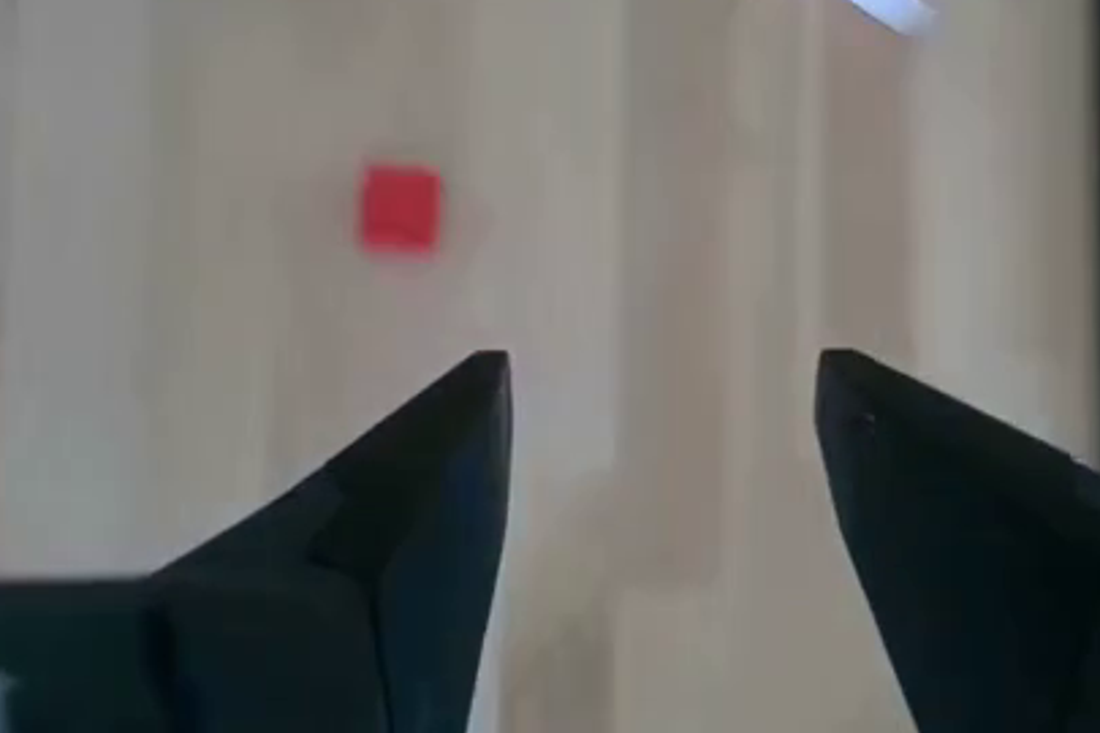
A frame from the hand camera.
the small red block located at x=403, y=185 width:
3 centimeters
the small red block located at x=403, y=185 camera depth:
36 centimeters
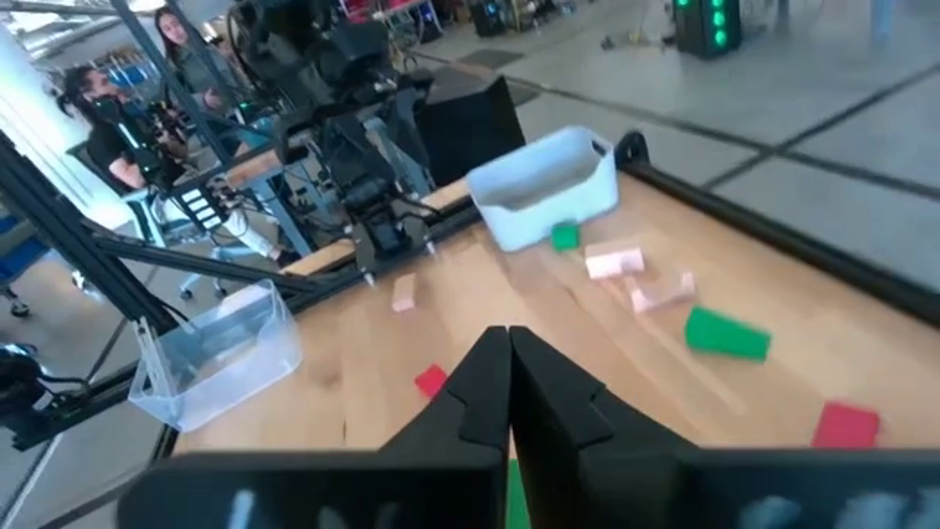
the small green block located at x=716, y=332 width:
3 centimeters
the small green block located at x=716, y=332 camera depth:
41 centimeters
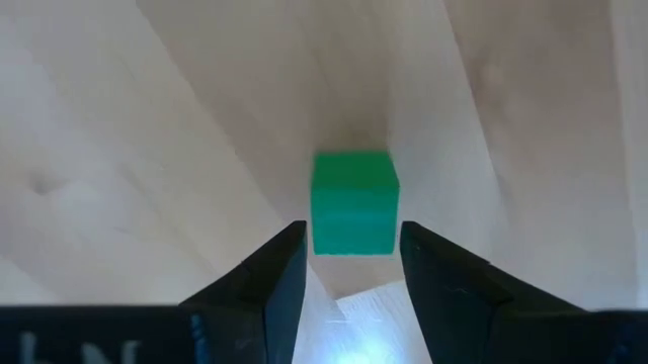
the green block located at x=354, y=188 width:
3 centimeters
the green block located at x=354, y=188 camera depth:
11 centimeters
